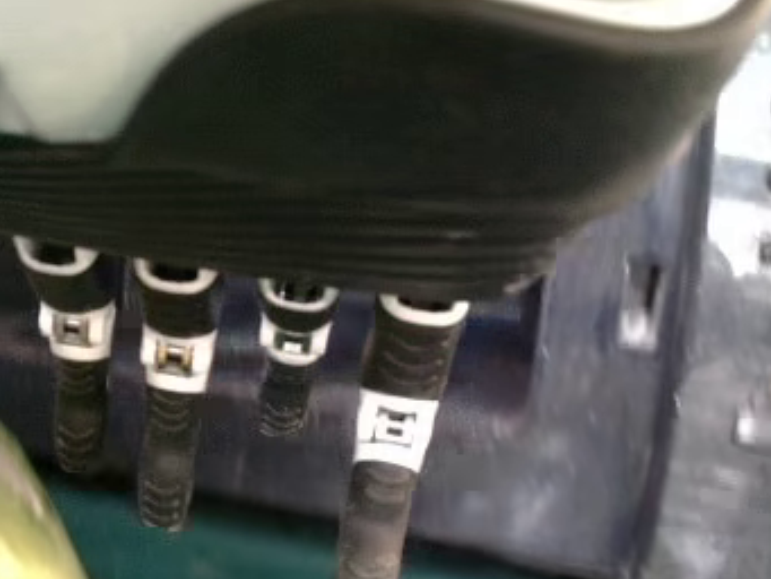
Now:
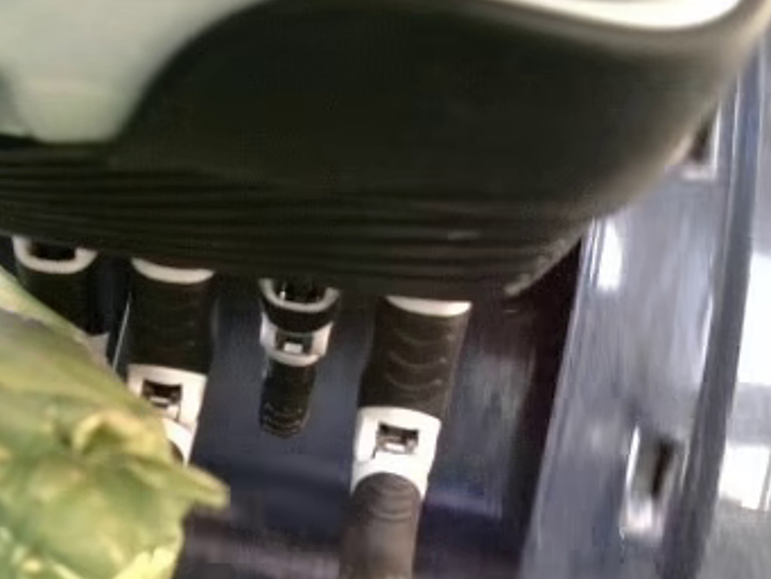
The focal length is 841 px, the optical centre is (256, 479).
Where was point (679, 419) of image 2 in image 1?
[664, 240]
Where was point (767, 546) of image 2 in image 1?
[744, 357]
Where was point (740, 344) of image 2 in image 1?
[713, 177]
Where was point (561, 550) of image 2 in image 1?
[566, 364]
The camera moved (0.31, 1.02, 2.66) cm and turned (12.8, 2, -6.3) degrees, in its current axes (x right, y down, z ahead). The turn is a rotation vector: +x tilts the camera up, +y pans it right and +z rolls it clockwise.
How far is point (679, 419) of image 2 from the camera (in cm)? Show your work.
Match in image 1: (664, 240)
Lens distortion: too large to triangulate
Depth ≈ 18.8 cm
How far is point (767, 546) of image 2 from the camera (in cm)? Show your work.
Match in image 1: (744, 357)
Lens distortion: too large to triangulate
Depth ≈ 15.6 cm
